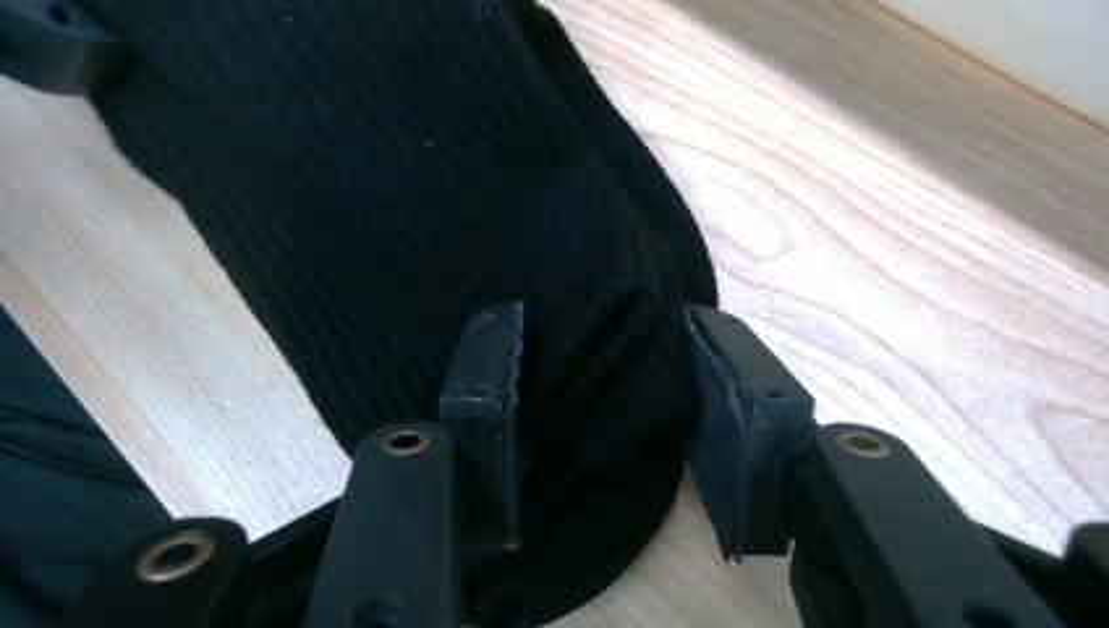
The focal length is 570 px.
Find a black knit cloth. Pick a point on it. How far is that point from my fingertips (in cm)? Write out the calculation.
Where the fingertips would meet: at (598, 346), depth ≈ 11.2 cm
Black knit cloth: at (391, 147), depth ≈ 9.6 cm
Ahead = object depth − fingertip depth = 9.6 − 11.2 = -1.6 cm
Right of the fingertips ≈ -3.6 cm
Down from the fingertips ≈ -3.5 cm
Total distance = √(ahead² + right² + down²) = √((-1.6)² + (-3.6)² + (-3.5)²) = 5.3 cm
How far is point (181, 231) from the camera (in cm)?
14.5
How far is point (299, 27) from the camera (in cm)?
9.1
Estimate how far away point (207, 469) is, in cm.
12.9
